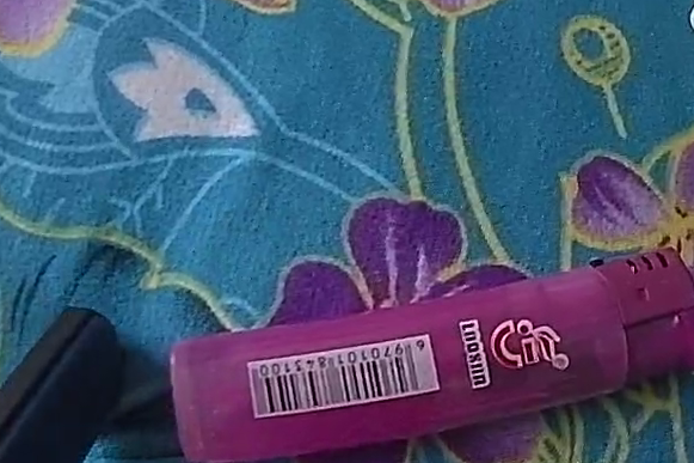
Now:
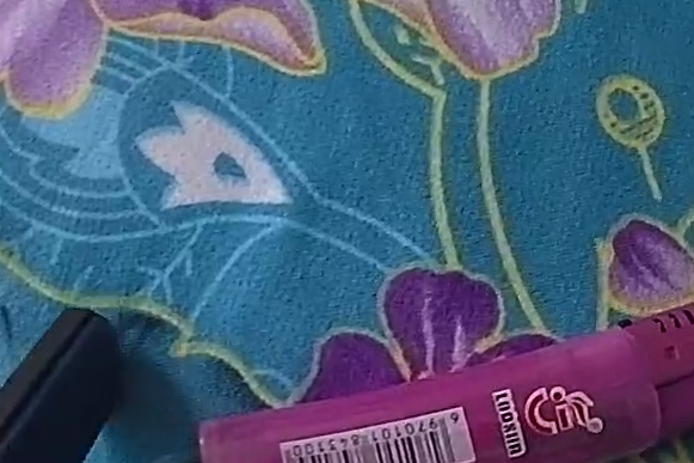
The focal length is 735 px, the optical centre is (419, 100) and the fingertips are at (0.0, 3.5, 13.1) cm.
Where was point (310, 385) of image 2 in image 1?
[275, 313]
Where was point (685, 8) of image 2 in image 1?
out of view
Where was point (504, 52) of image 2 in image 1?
out of view
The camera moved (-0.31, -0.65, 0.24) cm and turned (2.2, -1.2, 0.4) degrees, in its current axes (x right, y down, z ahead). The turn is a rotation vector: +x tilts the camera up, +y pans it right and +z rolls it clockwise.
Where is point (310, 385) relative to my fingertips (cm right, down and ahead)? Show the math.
Match in image 1: (275, 313)
Lens distortion: too large to triangulate
Depth ≈ 10.7 cm
Right of the camera ≈ -1.7 cm
Down from the camera ≈ 4.4 cm
From the fingertips = (right, down, depth) - fingertips = (-1.7, 4.4, 10.7) - (0.0, 3.5, 13.1) = (-1.7, 0.9, -2.4) cm
Between the fingers? yes
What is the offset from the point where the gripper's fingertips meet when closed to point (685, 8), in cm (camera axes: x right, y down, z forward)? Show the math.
Match in image 1: out of view, so can't triangulate
Depth ≈ 14.4 cm
Right of the camera ≈ 5.5 cm
Down from the camera ≈ -1.9 cm
From the fingertips = (right, down, depth) - fingertips = (5.5, -1.9, 14.4) - (0.0, 3.5, 13.1) = (5.5, -5.4, 1.3) cm
Between the fingers? no
